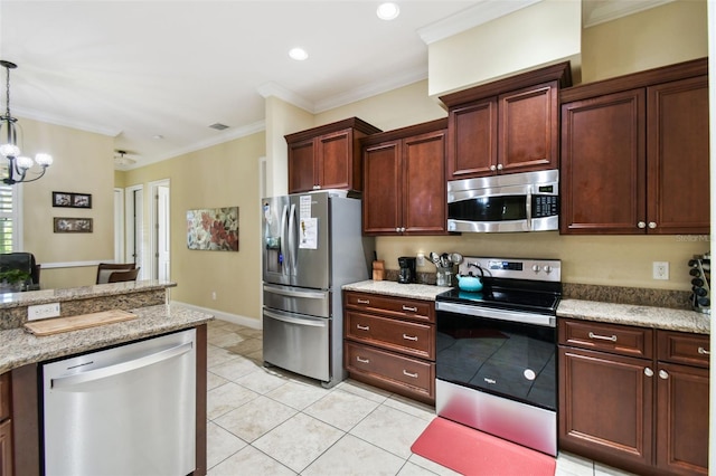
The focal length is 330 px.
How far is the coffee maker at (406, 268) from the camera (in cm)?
314.1
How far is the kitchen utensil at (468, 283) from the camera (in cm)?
263.5
